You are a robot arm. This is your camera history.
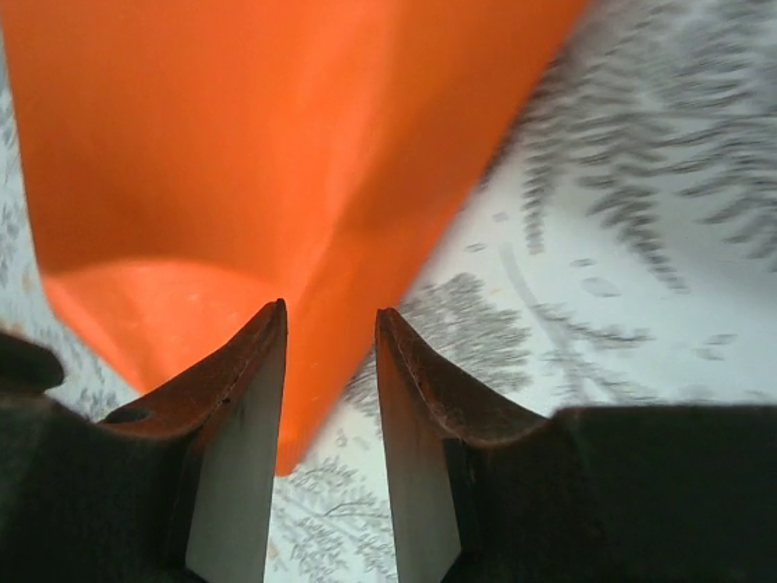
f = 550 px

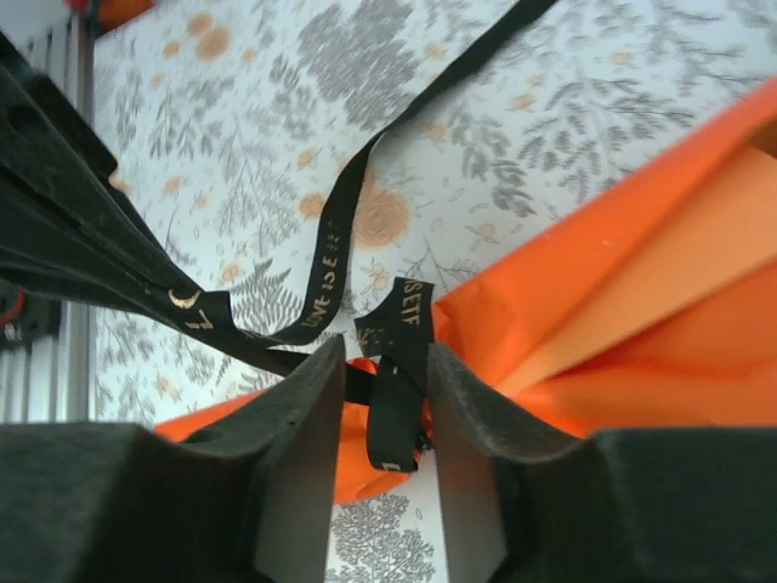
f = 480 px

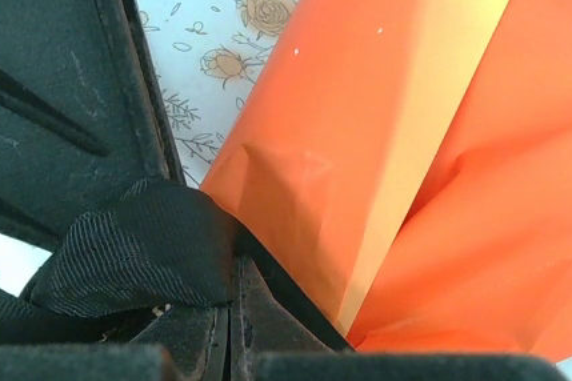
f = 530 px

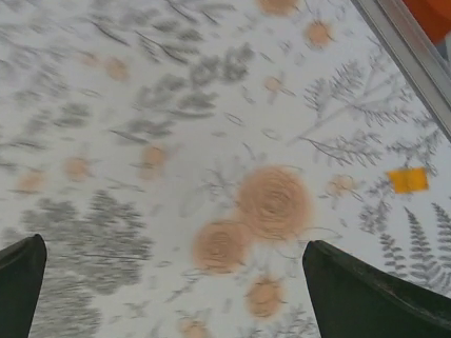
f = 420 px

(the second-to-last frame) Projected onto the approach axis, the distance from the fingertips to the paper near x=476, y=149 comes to 4.5 cm.
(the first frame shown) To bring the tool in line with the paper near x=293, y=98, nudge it left.
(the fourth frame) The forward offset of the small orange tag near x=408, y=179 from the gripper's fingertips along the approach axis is 9.3 cm.
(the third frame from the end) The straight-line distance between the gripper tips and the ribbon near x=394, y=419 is 7.3 cm.
